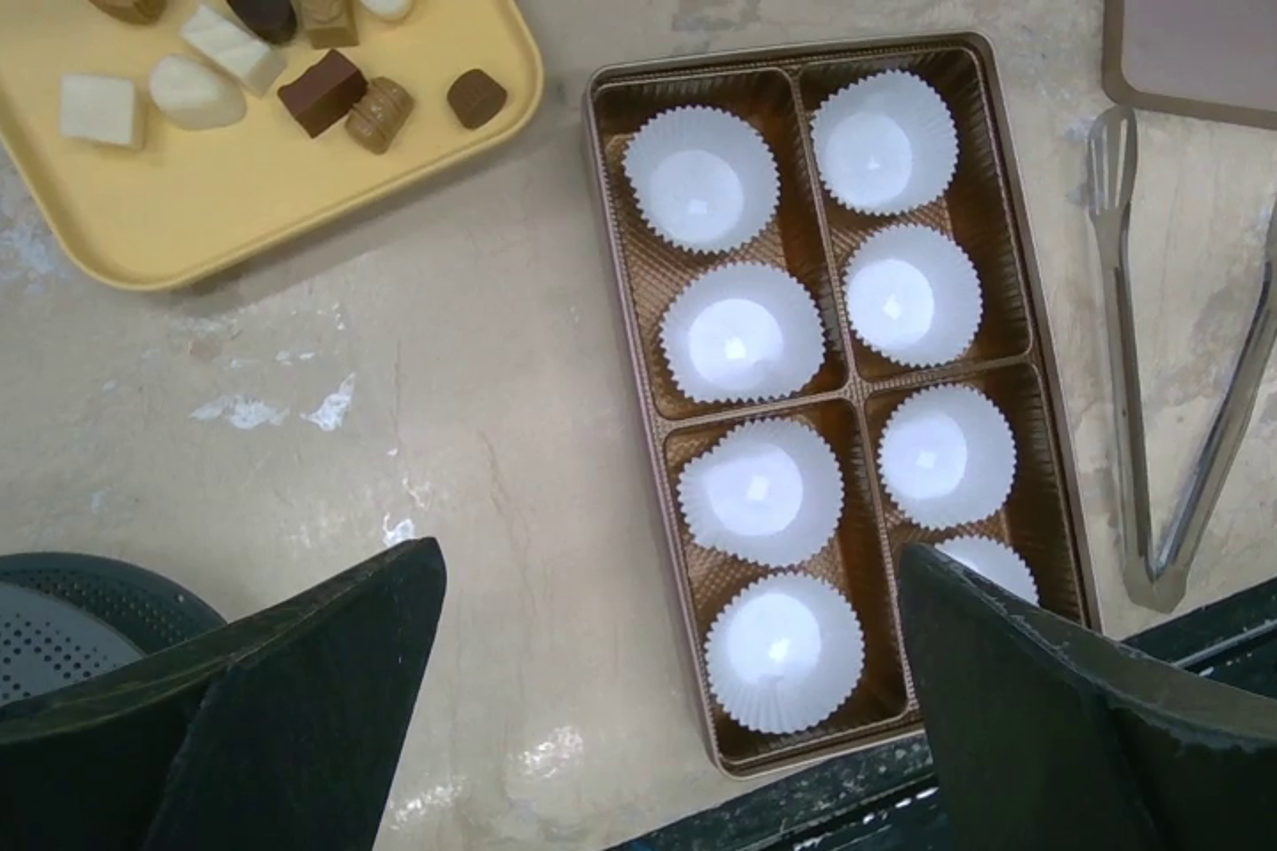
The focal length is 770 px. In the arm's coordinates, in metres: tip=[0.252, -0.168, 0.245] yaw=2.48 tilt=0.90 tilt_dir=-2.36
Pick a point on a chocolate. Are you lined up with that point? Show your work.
Chocolate: at (327, 89)
Going straight down, the gripper lands at: (611, 503)
Offset right in the picture ~ -0.127 m
Offset up in the picture ~ 0.181 m
Picture right, in the arm's axes = (cos(yaw), sin(yaw)) = (cos(2.48), sin(2.48)) = (-0.789, 0.614)
Picture up, in the arm's axes = (-sin(yaw), cos(yaw)) = (-0.614, -0.789)
Move = offset right * picture right + offset up * picture up = -0.127 * (-0.789, 0.614) + 0.181 * (-0.614, -0.789) = (-0.011, -0.221) m
Goal = tip + move = (0.252, -0.168) + (-0.011, -0.221) = (0.241, -0.389) m
Distance to move = sqrt((-0.011)**2 + (-0.221)**2) = 0.221 m
Lined up (within 0.02 m)? 0.221 >= 0.02, so no
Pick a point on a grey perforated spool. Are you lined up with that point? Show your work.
Grey perforated spool: at (23, 646)
Going straight down, the gripper lands at: (611, 503)
Offset right in the picture ~ -0.219 m
Offset up in the picture ~ -0.050 m
Picture right, in the arm's axes = (cos(yaw), sin(yaw)) = (cos(2.48), sin(2.48)) = (-0.789, 0.614)
Picture up, in the arm's axes = (-sin(yaw), cos(yaw)) = (-0.614, -0.789)
Move = offset right * picture right + offset up * picture up = -0.219 * (-0.789, 0.614) + (-0.050) * (-0.614, -0.789) = (0.203, -0.095) m
Goal = tip + move = (0.252, -0.168) + (0.203, -0.095) = (0.455, -0.263) m
Distance to move = sqrt(0.203**2 + (-0.095)**2) = 0.224 m
Lined up (within 0.02 m)? 0.224 >= 0.02, so no
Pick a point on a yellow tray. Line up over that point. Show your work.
Yellow tray: at (165, 211)
Going straight down, the gripper lands at: (611, 503)
Offset right in the picture ~ -0.200 m
Offset up in the picture ~ 0.130 m
Picture right, in the arm's axes = (cos(yaw), sin(yaw)) = (cos(2.48), sin(2.48)) = (-0.789, 0.614)
Picture up, in the arm's axes = (-sin(yaw), cos(yaw)) = (-0.614, -0.789)
Move = offset right * picture right + offset up * picture up = -0.200 * (-0.789, 0.614) + 0.130 * (-0.614, -0.789) = (0.078, -0.225) m
Goal = tip + move = (0.252, -0.168) + (0.078, -0.225) = (0.330, -0.393) m
Distance to move = sqrt(0.078**2 + (-0.225)**2) = 0.238 m
Lined up before moving (within 0.02 m)? 0.238 >= 0.02, so no
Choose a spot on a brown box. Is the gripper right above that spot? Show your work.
Brown box: at (770, 84)
Going straight down, the gripper lands at: (611, 503)
Offset right in the picture ~ 0.070 m
Offset up in the picture ~ 0.199 m
Picture right, in the arm's axes = (cos(yaw), sin(yaw)) = (cos(2.48), sin(2.48)) = (-0.789, 0.614)
Picture up, in the arm's axes = (-sin(yaw), cos(yaw)) = (-0.614, -0.789)
Move = offset right * picture right + offset up * picture up = 0.070 * (-0.789, 0.614) + 0.199 * (-0.614, -0.789) = (-0.177, -0.114) m
Goal = tip + move = (0.252, -0.168) + (-0.177, -0.114) = (0.075, -0.282) m
Distance to move = sqrt((-0.177)**2 + (-0.114)**2) = 0.211 m
Lined up (within 0.02 m)? 0.211 >= 0.02, so no
